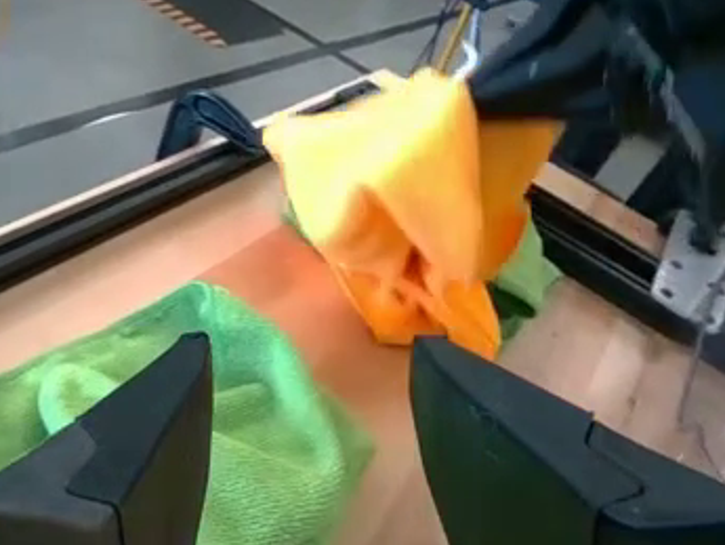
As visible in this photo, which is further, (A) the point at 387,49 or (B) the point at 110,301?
(A) the point at 387,49

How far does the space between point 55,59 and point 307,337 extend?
7.169 ft

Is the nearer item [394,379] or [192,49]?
[394,379]

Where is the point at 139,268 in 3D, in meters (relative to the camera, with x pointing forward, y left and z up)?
(0.382, 0.129, 0.002)

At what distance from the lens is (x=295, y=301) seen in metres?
0.413

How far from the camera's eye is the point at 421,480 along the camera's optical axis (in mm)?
353

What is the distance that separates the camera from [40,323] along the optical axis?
325 mm

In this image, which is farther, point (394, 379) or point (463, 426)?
point (394, 379)

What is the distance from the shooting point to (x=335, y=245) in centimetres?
37.3

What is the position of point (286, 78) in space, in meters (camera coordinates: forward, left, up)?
(2.706, 0.307, 0.779)

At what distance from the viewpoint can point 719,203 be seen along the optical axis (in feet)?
0.887

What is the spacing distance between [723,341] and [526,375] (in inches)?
7.26

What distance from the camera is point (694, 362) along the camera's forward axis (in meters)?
0.533

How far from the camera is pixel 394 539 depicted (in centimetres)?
32.0

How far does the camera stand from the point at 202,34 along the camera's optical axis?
2.722m

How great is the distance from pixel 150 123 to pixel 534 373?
1.907 meters

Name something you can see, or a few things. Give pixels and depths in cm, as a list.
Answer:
- orange towel [415, 217]: 32.1 cm

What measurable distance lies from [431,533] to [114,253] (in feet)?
0.740
